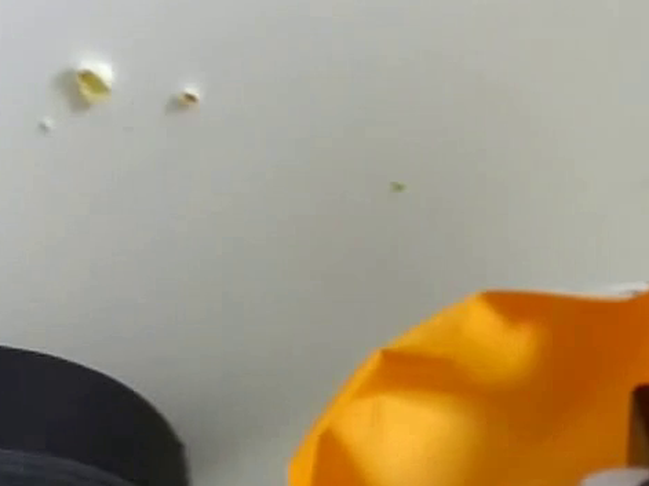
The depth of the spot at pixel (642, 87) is 34.4 cm.
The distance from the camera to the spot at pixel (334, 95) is 33.0 cm.
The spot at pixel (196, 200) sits 34.6 cm from the camera.
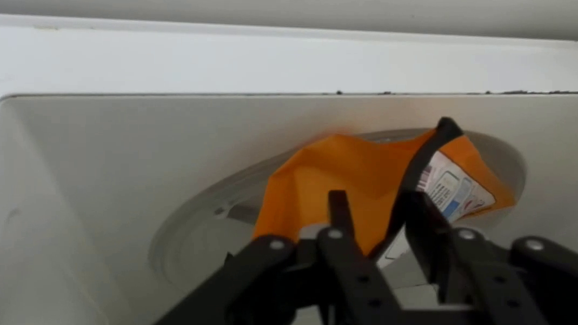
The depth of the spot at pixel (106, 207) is 20.5 cm.
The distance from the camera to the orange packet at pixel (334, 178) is 18.1 cm.
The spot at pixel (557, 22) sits 23.0 cm from the camera.
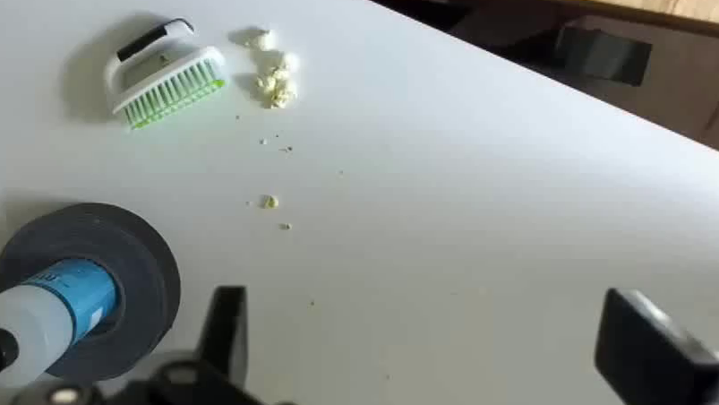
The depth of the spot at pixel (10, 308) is 42.8 cm.
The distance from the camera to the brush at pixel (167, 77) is 54.0 cm.
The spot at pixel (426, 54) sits 57.5 cm from the camera.
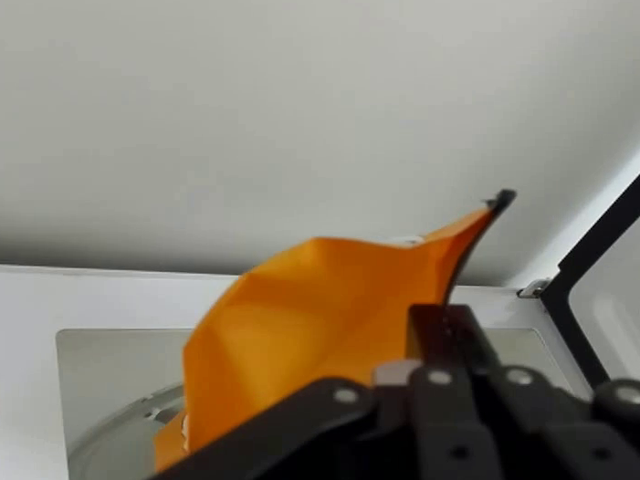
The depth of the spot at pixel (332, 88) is 33.5 cm.
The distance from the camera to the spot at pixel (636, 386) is 12.0 cm.
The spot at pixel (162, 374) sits 37.8 cm from the camera.
